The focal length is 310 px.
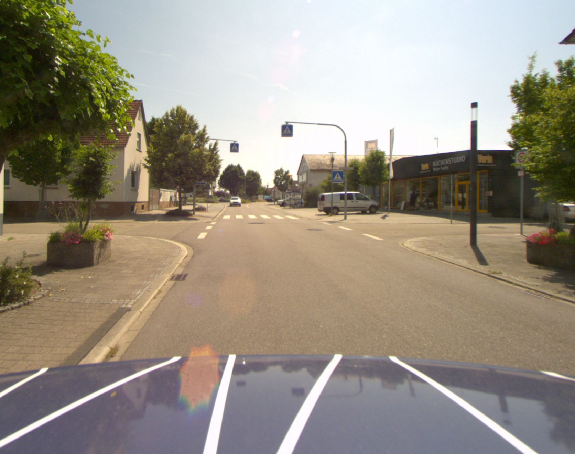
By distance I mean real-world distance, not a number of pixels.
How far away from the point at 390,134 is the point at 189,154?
16.6 meters

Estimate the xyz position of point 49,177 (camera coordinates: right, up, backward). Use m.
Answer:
(-13.43, 2.69, -15.34)

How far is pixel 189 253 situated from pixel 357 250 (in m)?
5.30

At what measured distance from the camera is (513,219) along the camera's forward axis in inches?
908

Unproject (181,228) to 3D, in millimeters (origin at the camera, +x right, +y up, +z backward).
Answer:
(-5511, -78, -15327)

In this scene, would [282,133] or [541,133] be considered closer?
[541,133]

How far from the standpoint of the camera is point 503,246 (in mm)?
11871

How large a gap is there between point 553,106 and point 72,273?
1105 cm

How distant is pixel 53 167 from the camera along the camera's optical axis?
15.2 metres

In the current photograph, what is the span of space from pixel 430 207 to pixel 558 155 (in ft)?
74.4

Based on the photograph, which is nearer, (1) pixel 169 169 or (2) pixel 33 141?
(2) pixel 33 141

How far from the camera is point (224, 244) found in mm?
10439

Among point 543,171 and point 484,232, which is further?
point 484,232

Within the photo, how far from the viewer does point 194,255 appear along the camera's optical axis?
28.4ft

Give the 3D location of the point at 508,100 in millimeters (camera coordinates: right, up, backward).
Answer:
(8666, 5163, -14035)

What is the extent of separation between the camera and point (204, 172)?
20.8 meters

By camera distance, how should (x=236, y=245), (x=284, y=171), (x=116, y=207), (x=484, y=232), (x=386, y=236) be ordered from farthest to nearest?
(x=284, y=171) > (x=116, y=207) > (x=484, y=232) > (x=386, y=236) > (x=236, y=245)

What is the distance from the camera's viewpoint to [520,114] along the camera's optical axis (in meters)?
12.8

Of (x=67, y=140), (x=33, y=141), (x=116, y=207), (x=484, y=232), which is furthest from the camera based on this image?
(x=116, y=207)

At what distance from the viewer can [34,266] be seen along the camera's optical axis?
6.37 meters

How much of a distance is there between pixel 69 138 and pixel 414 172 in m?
28.1

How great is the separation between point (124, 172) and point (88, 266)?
14.5 metres

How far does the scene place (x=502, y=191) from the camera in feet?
74.3
